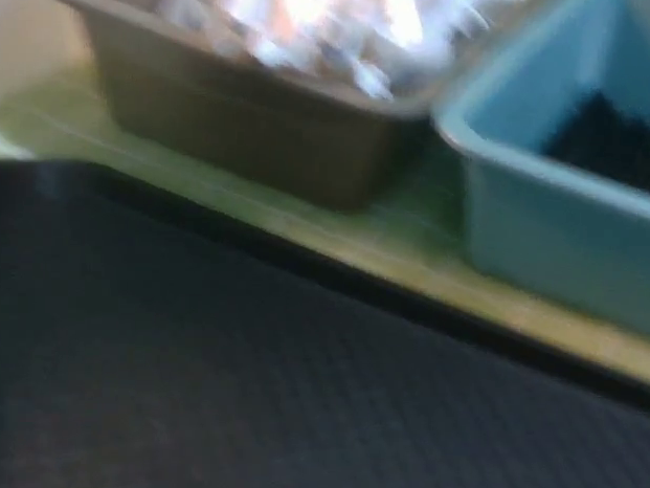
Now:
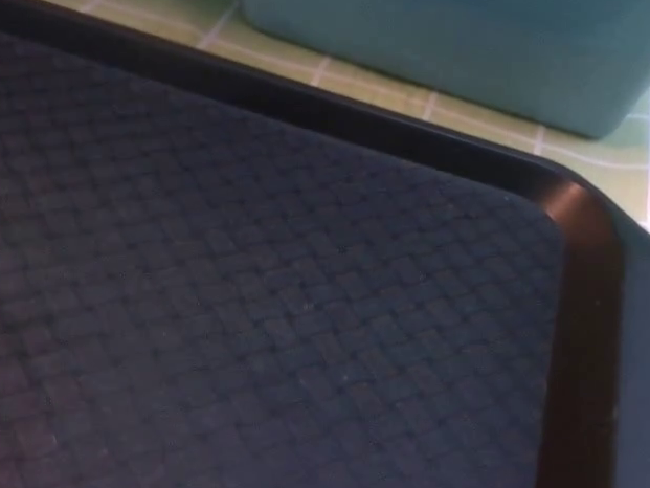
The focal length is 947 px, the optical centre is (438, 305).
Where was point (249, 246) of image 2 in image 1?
[457, 461]
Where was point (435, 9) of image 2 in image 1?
[618, 272]
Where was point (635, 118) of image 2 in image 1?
out of view
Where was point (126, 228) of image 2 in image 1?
[368, 441]
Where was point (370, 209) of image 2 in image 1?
[552, 435]
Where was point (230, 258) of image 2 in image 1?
[442, 470]
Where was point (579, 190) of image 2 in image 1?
out of view
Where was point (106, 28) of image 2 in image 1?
[365, 276]
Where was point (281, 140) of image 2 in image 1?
[487, 371]
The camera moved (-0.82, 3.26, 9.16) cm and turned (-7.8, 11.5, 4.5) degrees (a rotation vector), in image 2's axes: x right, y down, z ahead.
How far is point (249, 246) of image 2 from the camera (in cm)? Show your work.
In image 1: (457, 461)
Lens distortion: small
Corrected for the turn = (457, 461) rotated by (7.8, -11.5, -4.5) degrees = (273, 337)
Parallax in y = 337 − 246 = 91 px
Pixels from centre = 337 − 305 = 32 px
Depth = (focal length × move down − pixels from centre × move ahead) ÷ parallax = (947 × 3.26 − 32 × 9.16) ÷ 91 = (3087.22 − 293.12) ÷ 91 = 2794.1 ÷ 91 = 30.7 cm
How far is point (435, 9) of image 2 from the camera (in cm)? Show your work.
In image 1: (618, 272)
Lens distortion: small
Corrected for the turn = (618, 272) rotated by (7.8, -11.5, -4.5) degrees = (419, 136)
Parallax in y = 136 − 9 = 127 px
Pixels from centre = 136 − 305 = -169 px
Depth = (focal length × move down − pixels from centre × move ahead) ÷ parallax = (947 × 3.26 − (-169) × 9.16) ÷ 127 = (3087.22 − (-1548.04)) ÷ 127 = 4635.26 ÷ 127 = 36.5 cm
